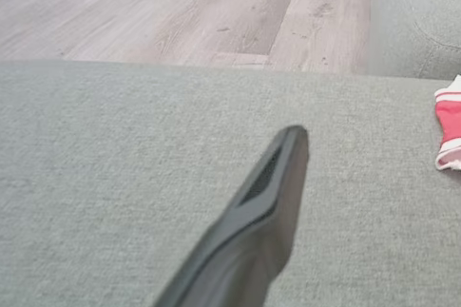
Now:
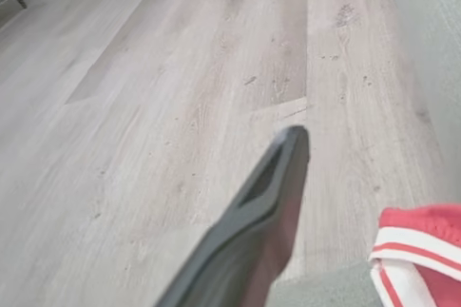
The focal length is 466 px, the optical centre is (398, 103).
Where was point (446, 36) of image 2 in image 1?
[401, 6]
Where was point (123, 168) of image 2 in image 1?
[83, 56]
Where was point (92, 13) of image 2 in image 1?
out of view
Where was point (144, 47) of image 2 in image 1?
out of view
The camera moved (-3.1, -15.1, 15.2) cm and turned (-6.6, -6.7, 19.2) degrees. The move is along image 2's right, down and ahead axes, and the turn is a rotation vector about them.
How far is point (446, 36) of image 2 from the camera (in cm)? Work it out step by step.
Same point in image 1: (401, 6)
Lens distortion: small
Corrected for the turn = (401, 6) rotated by (6.6, 6.7, -19.2) degrees = (413, -56)
Shift in y = -56 - 36 = -92 px
Pixels from centre = -56 - 103 = -159 px
Depth = (focal length × move down - pixels from centre × move ahead) / shift = (466 × (-15.1) - (-159) × 15.2) / (-92) = (-7036.6 - (-2416.8)) / (-92) = -4619.8 / (-92) = 50.2 cm
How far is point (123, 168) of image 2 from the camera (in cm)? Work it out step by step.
Same point in image 1: (83, 56)
Lens distortion: too large to triangulate
Estimated depth ≈ 99.6 cm
